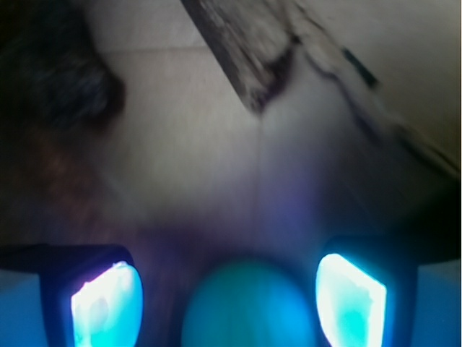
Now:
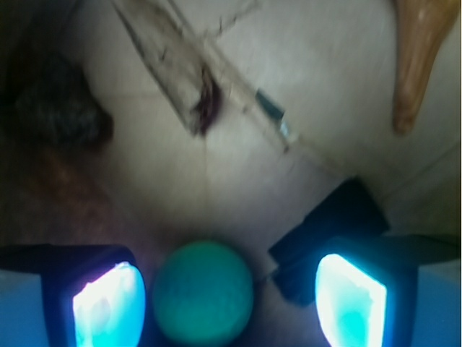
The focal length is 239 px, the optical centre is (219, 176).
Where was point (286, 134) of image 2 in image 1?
moved
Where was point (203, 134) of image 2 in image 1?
moved
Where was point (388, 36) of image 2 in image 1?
out of view
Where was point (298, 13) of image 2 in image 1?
out of view
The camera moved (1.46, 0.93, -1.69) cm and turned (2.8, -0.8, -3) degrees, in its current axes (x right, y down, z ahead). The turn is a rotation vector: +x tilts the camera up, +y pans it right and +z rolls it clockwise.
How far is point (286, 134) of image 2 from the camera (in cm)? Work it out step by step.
Match in image 1: it moved, so can't triangulate
Depth ≈ 8.5 cm
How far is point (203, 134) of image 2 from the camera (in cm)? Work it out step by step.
Match in image 1: it moved, so can't triangulate
Depth ≈ 9.4 cm
